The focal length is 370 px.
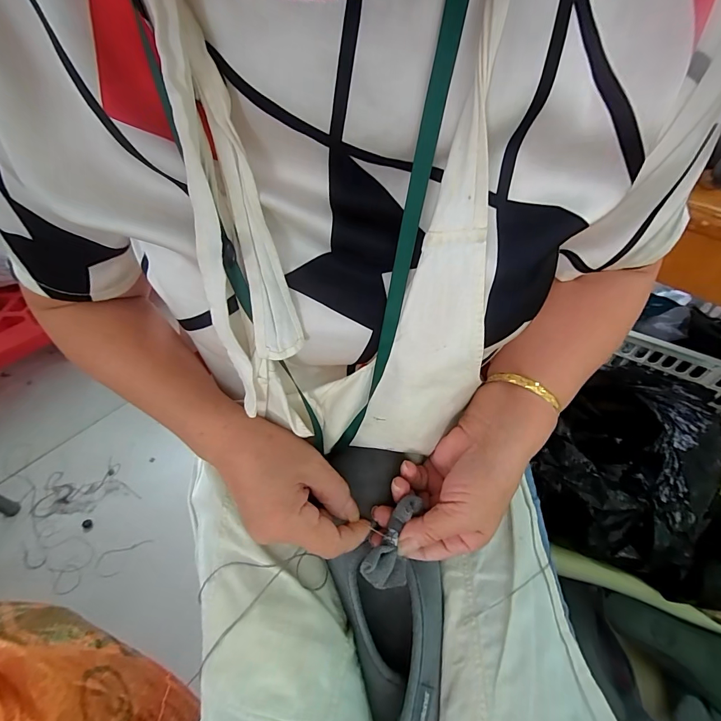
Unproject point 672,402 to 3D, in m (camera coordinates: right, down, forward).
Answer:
(0.503, 0.068, 0.600)

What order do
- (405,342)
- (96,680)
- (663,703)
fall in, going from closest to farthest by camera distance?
(405,342), (96,680), (663,703)

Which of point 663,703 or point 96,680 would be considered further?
point 663,703

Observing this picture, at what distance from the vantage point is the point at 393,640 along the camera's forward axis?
31.9cm

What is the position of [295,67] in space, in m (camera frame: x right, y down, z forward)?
(-0.024, -0.109, 0.138)

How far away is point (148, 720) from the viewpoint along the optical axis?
1.308ft

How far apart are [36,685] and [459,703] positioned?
403mm

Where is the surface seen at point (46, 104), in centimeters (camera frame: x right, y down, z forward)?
(-13.3, -10.9, 15.8)

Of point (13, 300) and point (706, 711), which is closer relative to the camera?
point (706, 711)

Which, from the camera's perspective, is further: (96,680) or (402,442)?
(96,680)

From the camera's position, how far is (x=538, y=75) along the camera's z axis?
0.14 metres

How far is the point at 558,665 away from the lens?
0.28m

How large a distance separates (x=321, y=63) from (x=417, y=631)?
367 millimetres

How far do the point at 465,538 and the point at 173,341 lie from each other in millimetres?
283

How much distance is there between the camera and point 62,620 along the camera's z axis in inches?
18.63

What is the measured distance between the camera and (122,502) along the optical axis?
80.6 centimetres

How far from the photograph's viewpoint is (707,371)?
736mm

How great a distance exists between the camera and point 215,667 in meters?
0.28

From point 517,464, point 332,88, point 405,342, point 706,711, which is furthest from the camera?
point 706,711

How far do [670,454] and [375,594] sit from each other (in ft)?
1.72

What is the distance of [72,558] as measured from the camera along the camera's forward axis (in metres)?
0.73

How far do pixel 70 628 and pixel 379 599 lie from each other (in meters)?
0.42

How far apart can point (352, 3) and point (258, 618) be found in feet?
1.20
